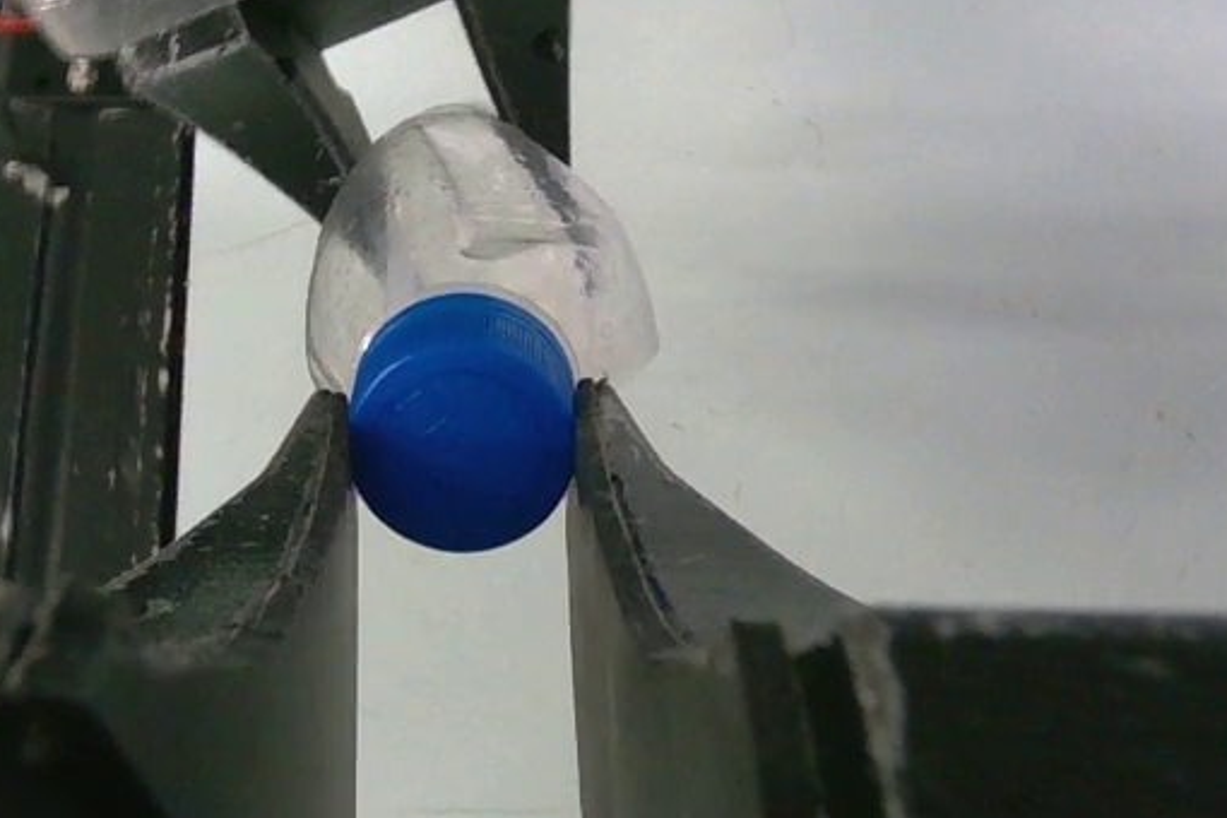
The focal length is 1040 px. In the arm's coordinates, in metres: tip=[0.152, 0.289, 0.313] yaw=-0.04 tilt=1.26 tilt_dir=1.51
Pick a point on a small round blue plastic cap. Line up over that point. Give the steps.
Small round blue plastic cap: pixel (467, 381)
Spot straight below the gripper: (467, 405)
Error right in the picture ≈ -0.002 m
Error up in the picture ≈ -0.004 m
Picture right, in the arm's axes = (cos(yaw), sin(yaw)) = (cos(-0.04), sin(-0.04)) = (0.999, -0.040)
Picture up, in the arm's axes = (-sin(yaw), cos(yaw)) = (0.040, 0.999)
Move = error right × picture right + error up × picture up = -0.002 × (0.999, -0.040) + (-0.004) × (0.040, 0.999) = (-0.002, -0.004) m
Goal = tip + move = (0.152, 0.289) + (-0.002, -0.004) = (0.150, 0.285) m
Distance to move = √((-0.002)² + (-0.004)²) = 0.004 m
Lined up before the move (within 0.02 m)? 0.004 < 0.02, so yes
